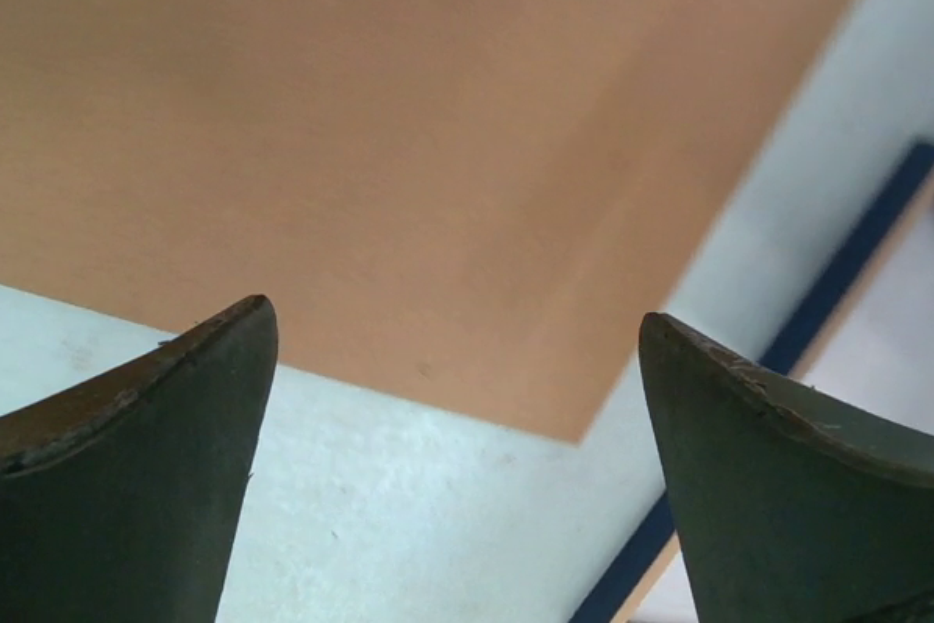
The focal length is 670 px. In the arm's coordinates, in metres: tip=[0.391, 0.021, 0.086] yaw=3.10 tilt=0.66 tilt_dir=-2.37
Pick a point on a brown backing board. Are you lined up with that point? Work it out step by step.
Brown backing board: pixel (356, 96)
Going straight down, the gripper lands at: (340, 222)
Offset right in the picture ≈ 0.007 m
Offset up in the picture ≈ 0.039 m
Picture right, in the arm's axes = (cos(yaw), sin(yaw)) = (cos(3.10), sin(3.10)) = (-0.999, 0.042)
Picture up, in the arm's axes = (-sin(yaw), cos(yaw)) = (-0.042, -0.999)
Move = offset right * picture right + offset up * picture up = 0.007 * (-0.999, 0.042) + 0.039 * (-0.042, -0.999) = (-0.009, -0.039) m
Target = tip + move = (0.391, 0.021) + (-0.009, -0.039) = (0.382, -0.018) m
Distance to move = sqrt((-0.009)^2 + (-0.039)^2) = 0.040 m
Lined up (within 0.02 m)? 0.040 >= 0.02, so no
